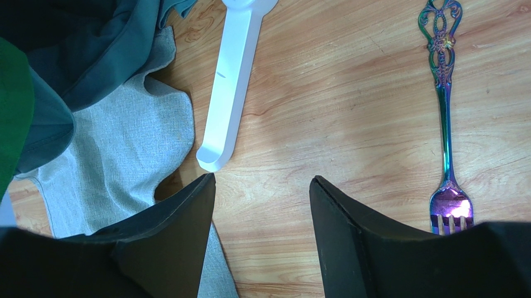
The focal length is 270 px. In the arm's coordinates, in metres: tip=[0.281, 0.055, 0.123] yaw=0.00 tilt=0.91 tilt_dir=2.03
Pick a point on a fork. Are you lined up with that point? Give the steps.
Fork: at (444, 118)
Going straight down, the gripper lands at: (322, 156)
Offset right in the image ≈ 0.092 m
Offset up in the image ≈ 0.032 m
Image right, in the arm's axes = (cos(yaw), sin(yaw)) = (cos(0.00), sin(0.00)) = (1.000, 0.000)
Image up, in the arm's axes = (-sin(yaw), cos(yaw)) = (0.000, 1.000)
Move = offset right × image right + offset up × image up = 0.092 × (1.000, 0.000) + 0.032 × (0.000, 1.000) = (0.092, 0.032) m
Goal = tip + move = (0.281, 0.055) + (0.092, 0.032) = (0.373, 0.087) m
Length of the move = √(0.092² + 0.032²) = 0.097 m
Lined up (within 0.02 m)? 0.097 ≥ 0.02, so no
